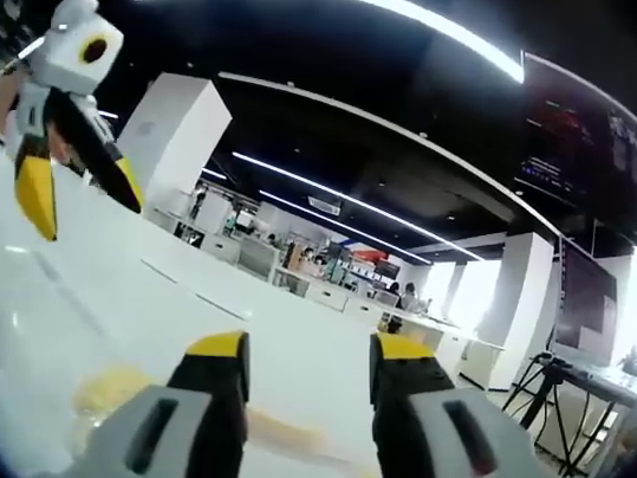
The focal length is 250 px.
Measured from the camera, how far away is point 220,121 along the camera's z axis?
133.60 inches

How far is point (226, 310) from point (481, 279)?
5473mm

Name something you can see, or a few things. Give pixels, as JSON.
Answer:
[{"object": "yellow latch", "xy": [108, 392]}]

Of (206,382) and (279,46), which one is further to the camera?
(279,46)

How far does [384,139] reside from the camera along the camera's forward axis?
303.8 centimetres

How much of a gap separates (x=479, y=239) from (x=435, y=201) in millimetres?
1542

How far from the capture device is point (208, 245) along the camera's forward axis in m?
2.427

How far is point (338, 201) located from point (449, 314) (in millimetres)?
3463

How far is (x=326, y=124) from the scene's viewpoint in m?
3.206

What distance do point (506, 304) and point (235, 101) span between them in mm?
5391

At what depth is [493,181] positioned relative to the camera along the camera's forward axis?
8.432 ft

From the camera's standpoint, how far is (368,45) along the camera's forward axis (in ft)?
5.941

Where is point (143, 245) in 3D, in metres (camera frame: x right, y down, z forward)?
(-0.518, 0.026, 0.607)

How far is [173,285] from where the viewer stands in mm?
446

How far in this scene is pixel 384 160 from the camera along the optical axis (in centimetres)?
349.1

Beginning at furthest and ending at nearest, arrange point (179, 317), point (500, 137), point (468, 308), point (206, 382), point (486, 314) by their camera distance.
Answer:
point (468, 308), point (486, 314), point (500, 137), point (179, 317), point (206, 382)

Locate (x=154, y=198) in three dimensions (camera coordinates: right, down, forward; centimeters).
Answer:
(-209.8, -50.1, 265.2)
